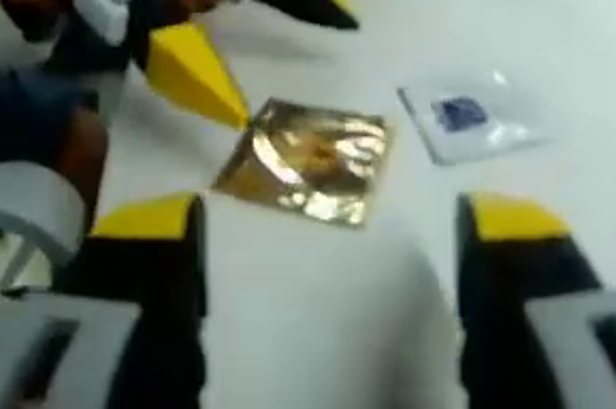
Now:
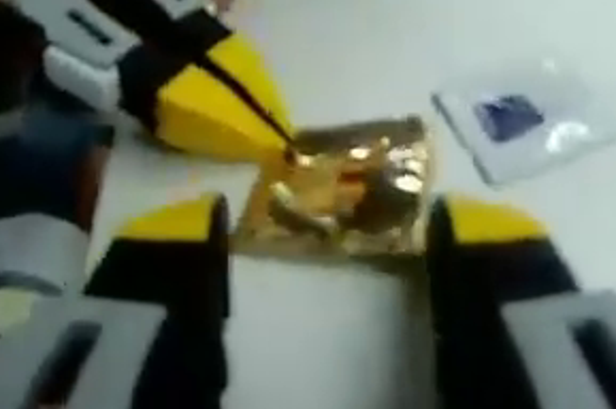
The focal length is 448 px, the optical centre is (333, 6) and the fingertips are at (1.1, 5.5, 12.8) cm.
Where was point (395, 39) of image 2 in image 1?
[372, 39]
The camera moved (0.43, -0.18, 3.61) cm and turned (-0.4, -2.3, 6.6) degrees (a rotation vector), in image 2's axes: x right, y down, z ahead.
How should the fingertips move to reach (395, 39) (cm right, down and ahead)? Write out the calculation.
Same point in image 1: (372, 39)
Lens distortion: small
With the camera's turn undone = (372, 39) rotated by (0.4, 2.3, -6.6) degrees = (394, 30)
Disparity in y = 30 - 39 = -9 px, too small to triangulate
Estimated depth ≈ 23.8 cm
Right of the camera = (x - centre x) · depth / focal length = (395 - 333) · 23.8 / 448 = 3.3 cm
Down from the camera = (y - centre y) · depth / focal length = (39 - 6) · 23.8 / 448 = 1.8 cm
From the fingertips = (right, down, depth) - fingertips = (3.3, 1.8, 23.8) - (1.1, 5.5, 12.8) = (2.2, -3.7, 11.0) cm
Between the fingers? no
